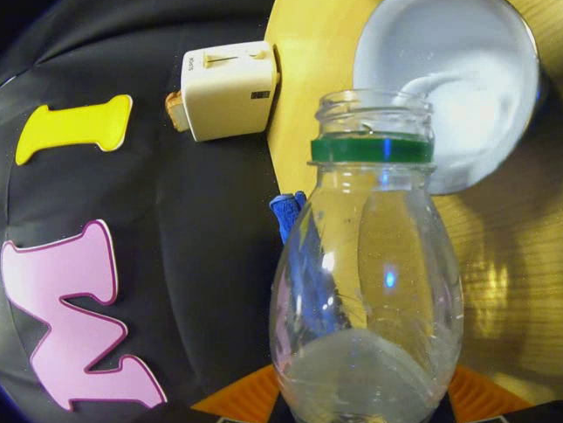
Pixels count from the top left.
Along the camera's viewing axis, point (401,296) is 2.5 inches out.
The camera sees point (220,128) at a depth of 20.9 inches.
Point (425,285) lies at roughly 2.5 inches from the camera.
